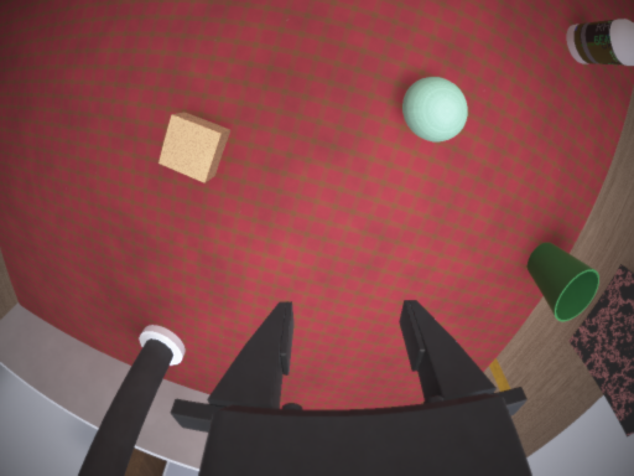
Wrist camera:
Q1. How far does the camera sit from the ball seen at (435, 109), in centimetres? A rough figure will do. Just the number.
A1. 23

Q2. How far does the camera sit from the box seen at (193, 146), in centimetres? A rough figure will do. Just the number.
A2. 28

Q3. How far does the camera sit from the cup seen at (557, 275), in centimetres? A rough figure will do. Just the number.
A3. 29

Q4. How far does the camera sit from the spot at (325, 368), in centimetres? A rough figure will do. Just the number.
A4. 48

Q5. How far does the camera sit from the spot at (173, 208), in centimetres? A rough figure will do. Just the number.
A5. 35

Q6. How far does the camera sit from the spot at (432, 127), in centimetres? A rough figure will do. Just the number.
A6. 24

